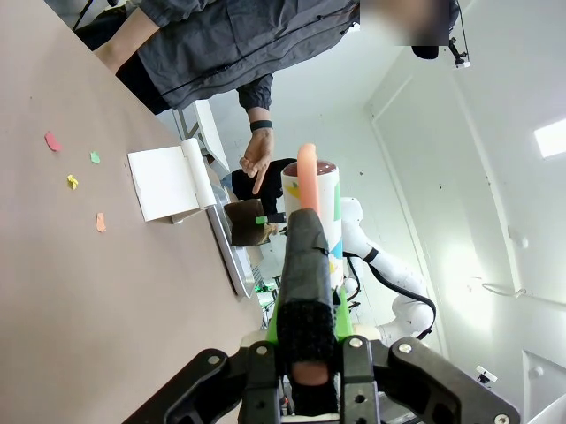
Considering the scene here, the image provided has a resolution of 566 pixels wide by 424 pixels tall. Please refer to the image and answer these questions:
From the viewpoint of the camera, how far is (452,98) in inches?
90.56

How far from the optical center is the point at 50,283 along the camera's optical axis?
0.615 feet

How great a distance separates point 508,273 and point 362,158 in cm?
257.6

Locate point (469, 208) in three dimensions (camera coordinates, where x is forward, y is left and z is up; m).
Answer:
(2.612, -1.650, 0.188)

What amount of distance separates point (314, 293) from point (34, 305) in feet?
0.623

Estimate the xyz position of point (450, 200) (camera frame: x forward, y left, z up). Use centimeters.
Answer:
(291.0, -161.2, 27.5)

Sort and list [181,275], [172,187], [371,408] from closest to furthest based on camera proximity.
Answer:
[371,408] → [172,187] → [181,275]

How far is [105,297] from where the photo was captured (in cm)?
25.8

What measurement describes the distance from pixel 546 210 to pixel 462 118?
1.073 m

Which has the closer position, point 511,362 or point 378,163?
point 511,362

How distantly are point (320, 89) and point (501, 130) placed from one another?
2208 millimetres

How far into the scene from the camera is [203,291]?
0.575 meters

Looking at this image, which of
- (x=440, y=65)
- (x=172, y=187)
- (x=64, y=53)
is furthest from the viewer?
(x=440, y=65)

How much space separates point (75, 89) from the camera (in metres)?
0.284

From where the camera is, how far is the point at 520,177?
1800 millimetres

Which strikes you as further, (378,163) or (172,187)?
(378,163)

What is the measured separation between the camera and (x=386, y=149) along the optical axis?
4.131 metres

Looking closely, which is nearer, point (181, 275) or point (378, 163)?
point (181, 275)

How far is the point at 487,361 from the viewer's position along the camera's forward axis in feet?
9.096

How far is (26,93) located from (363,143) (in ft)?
14.387

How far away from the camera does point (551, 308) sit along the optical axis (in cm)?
171.5

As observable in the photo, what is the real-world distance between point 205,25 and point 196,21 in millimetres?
22

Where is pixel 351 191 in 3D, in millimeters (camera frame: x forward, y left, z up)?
(4229, -841, 503)
